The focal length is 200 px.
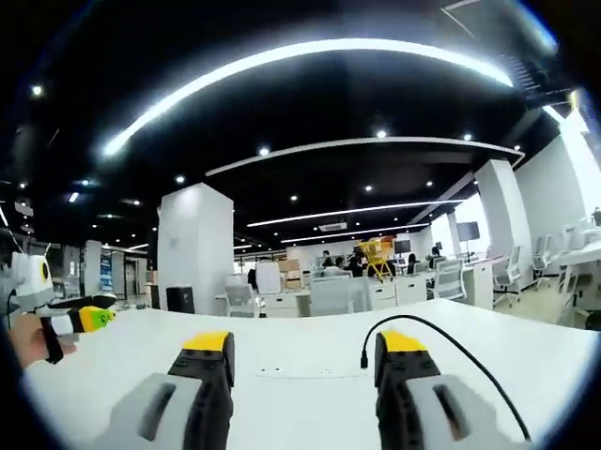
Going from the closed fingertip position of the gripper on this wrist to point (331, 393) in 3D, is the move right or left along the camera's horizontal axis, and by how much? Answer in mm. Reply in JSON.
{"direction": "right", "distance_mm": 39}

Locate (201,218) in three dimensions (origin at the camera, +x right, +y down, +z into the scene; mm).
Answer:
(-1590, -301, 2797)

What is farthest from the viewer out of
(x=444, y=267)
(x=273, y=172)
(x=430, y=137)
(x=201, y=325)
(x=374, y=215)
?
(x=374, y=215)

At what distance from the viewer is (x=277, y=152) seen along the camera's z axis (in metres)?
2.65

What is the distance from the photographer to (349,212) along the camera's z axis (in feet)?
17.38

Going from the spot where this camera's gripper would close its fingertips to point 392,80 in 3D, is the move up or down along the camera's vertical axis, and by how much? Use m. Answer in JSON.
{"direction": "up", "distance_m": 1.897}

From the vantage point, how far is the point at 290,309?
2330 mm

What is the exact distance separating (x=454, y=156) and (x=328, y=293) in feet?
12.09

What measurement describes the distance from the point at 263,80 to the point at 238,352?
2384 millimetres

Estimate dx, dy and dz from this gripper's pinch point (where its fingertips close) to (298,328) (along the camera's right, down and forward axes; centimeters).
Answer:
(-3.3, 32.2, 63.7)

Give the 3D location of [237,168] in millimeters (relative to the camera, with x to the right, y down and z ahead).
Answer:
(-1227, -1299, 3369)

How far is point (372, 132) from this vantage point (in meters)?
2.60

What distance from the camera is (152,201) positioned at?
3418mm

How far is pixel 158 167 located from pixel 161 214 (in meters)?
0.87

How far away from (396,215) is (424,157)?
2.74 meters

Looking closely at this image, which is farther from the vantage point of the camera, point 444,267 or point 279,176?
point 279,176

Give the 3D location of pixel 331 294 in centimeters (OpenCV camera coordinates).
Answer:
(20.9, 43.0, 144.5)

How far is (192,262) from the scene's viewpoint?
2628mm

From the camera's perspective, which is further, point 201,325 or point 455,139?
point 455,139

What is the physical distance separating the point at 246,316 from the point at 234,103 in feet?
8.93

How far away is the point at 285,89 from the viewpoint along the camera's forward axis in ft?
5.92

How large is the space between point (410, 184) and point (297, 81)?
377.4cm

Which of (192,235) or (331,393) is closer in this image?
(331,393)

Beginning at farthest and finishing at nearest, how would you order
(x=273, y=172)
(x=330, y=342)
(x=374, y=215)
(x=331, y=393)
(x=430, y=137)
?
(x=374, y=215)
(x=273, y=172)
(x=430, y=137)
(x=330, y=342)
(x=331, y=393)

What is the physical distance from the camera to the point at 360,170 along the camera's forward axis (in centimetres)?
372.3

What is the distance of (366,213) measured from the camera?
5359mm

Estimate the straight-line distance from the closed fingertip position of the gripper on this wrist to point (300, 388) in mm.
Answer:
294
